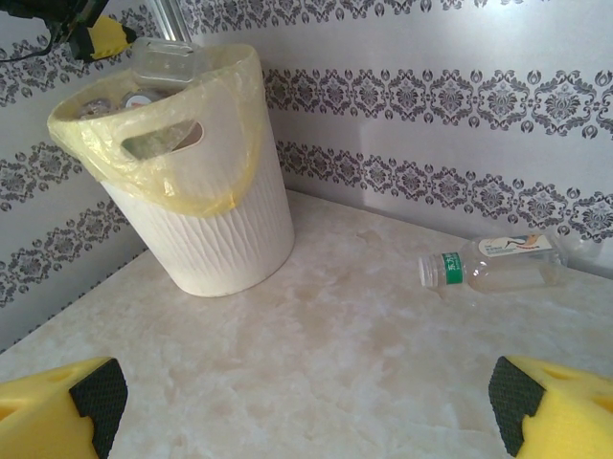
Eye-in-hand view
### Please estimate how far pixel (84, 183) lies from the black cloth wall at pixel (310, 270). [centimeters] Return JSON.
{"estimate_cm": null}

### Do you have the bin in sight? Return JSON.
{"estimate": true}

